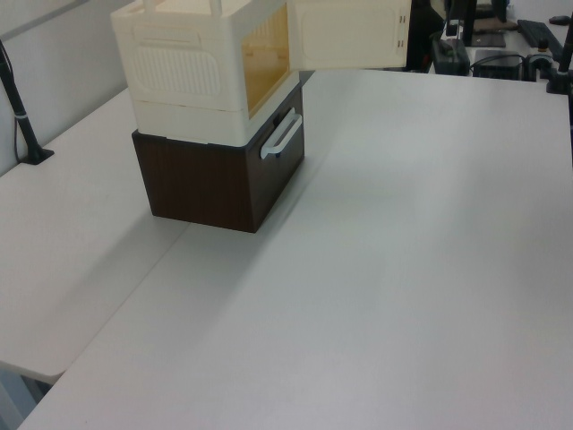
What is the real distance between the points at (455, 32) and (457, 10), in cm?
6.4
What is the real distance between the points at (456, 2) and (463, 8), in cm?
2.7
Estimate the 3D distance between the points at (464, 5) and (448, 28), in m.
0.075
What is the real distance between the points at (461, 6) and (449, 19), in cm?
5.7
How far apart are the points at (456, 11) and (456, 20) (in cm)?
4.0
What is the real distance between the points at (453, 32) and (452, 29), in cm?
0.8
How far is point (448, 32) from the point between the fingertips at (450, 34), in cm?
1.3
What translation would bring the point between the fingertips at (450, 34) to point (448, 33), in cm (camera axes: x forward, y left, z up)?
-1.4, 0.8, -0.3
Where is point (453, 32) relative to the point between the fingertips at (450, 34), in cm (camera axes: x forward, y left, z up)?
-1.6, -0.1, -0.2
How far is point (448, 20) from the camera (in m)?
1.130
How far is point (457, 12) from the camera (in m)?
1.100
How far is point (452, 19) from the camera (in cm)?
112.1
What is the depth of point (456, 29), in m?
1.133
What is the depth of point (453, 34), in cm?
114.7
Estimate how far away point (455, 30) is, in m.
1.134
